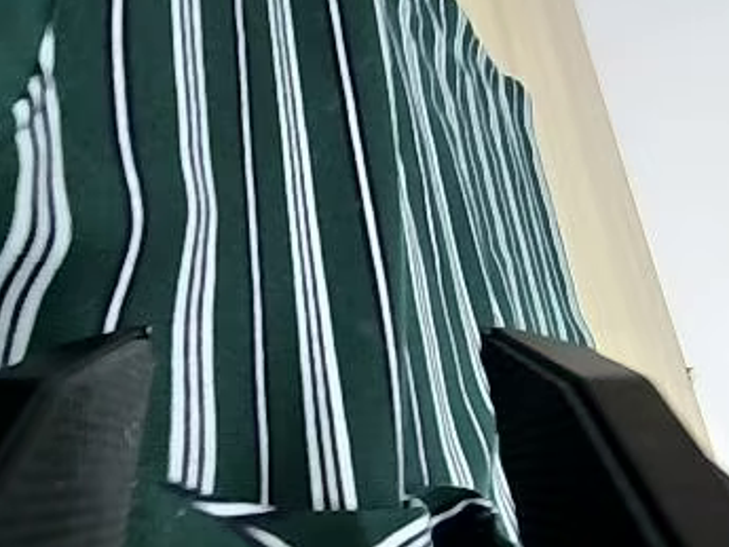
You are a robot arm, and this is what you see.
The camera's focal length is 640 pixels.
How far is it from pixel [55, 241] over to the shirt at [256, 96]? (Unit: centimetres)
Approx. 8.2 centimetres

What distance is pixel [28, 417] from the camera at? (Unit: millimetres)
Approx. 65 millimetres

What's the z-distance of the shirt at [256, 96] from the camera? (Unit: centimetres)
Approx. 17.1 centimetres

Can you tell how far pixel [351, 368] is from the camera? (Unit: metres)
Approx. 0.158 metres

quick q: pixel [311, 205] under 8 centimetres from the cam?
No

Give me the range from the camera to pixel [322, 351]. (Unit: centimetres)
Approx. 15.3 centimetres

